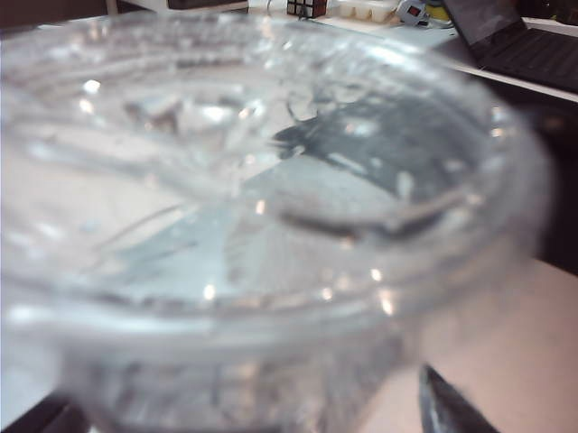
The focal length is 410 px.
less depth (the spot at pixel (537, 83) vs the spot at pixel (490, 45))	the spot at pixel (537, 83)
camera proximity the spot at pixel (522, 312) vs the spot at pixel (69, 415)	the spot at pixel (69, 415)
sensor-to-spot at pixel (536, 233) distance	27.2 cm
the spot at pixel (554, 134) camera depth	37.9 cm
viewer distance to the spot at pixel (549, 78)	53.2 cm
